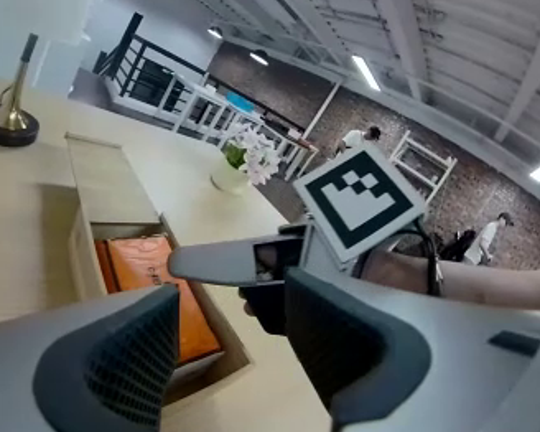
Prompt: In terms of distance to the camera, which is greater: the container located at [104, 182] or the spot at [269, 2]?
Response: The spot at [269, 2]

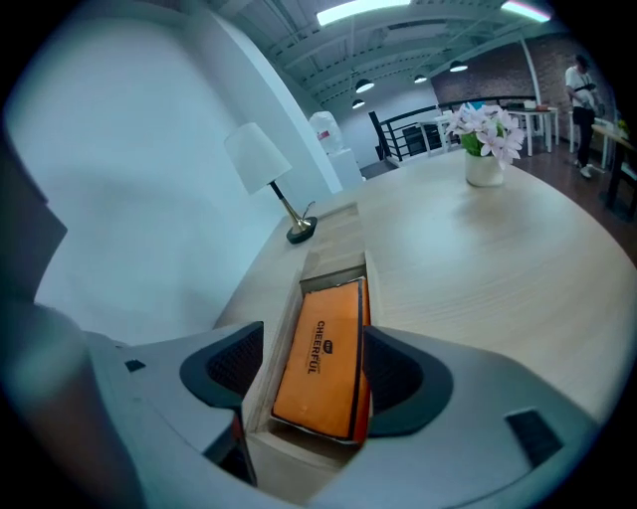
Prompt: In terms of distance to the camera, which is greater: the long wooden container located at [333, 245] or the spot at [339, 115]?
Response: The spot at [339, 115]

